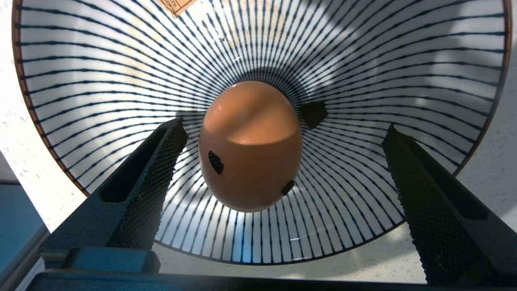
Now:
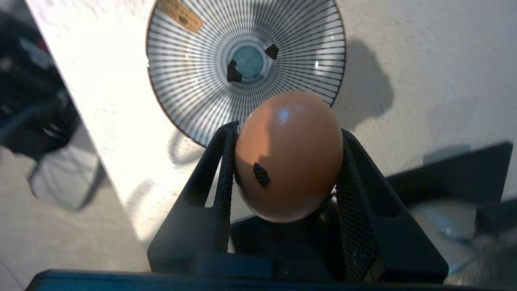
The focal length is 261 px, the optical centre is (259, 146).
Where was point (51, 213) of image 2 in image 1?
hidden
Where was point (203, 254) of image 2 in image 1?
on the gripper
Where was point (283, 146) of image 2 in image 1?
moved
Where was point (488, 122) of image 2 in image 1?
out of view
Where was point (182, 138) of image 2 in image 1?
hidden
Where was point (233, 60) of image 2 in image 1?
hidden
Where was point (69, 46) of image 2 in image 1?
out of view
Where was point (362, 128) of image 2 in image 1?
hidden
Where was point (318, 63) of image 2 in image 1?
hidden
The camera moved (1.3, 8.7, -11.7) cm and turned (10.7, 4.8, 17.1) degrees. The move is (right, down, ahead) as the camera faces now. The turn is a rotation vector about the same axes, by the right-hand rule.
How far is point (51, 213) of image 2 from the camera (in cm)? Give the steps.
Same point in image 1: hidden, so can't triangulate
Depth: about 107.7 cm
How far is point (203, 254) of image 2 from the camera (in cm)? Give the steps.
Same point in image 1: it moves with the camera, so can't triangulate
Depth: about 6.2 cm
